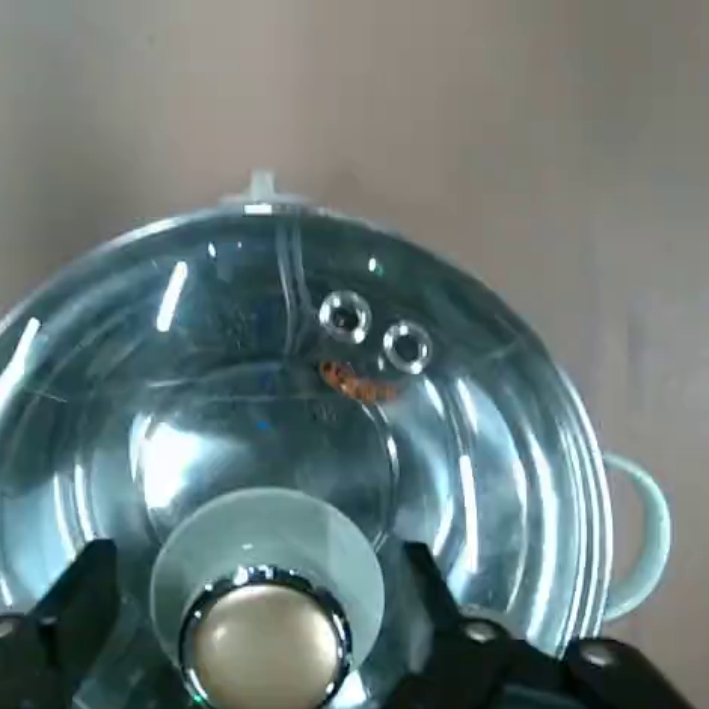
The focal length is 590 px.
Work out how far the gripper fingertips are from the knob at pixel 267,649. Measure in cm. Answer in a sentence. Measured at the fingertips, my distance to the knob at pixel 267,649 is 2.2 cm.
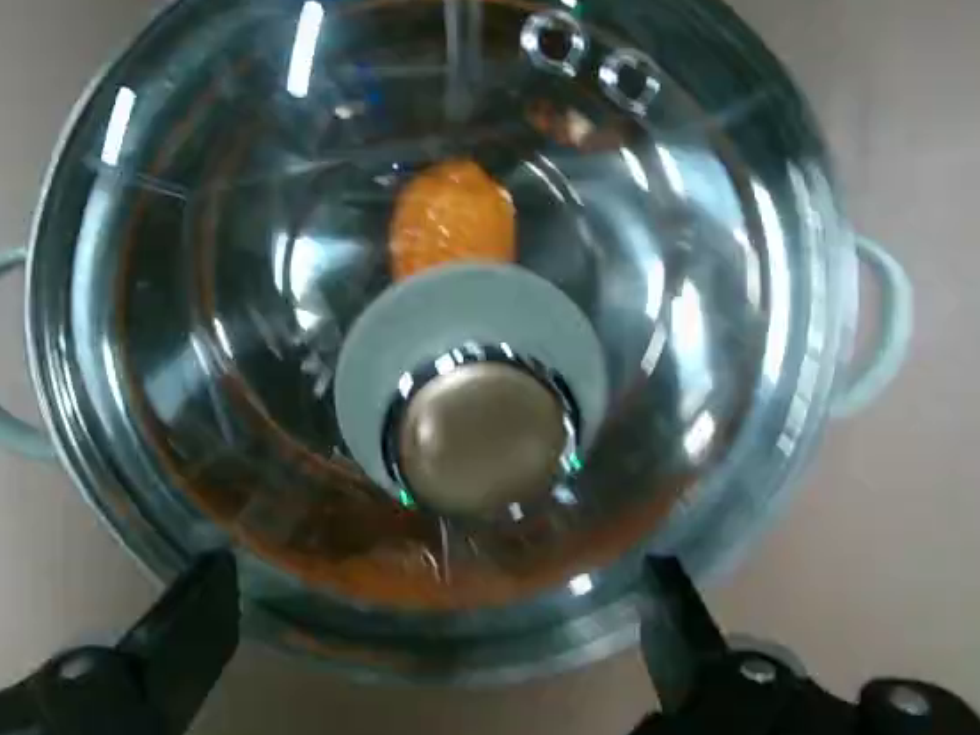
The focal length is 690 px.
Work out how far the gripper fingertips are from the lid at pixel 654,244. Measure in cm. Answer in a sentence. Measured at the fingertips, my distance to the lid at pixel 654,244 is 15.2 cm.
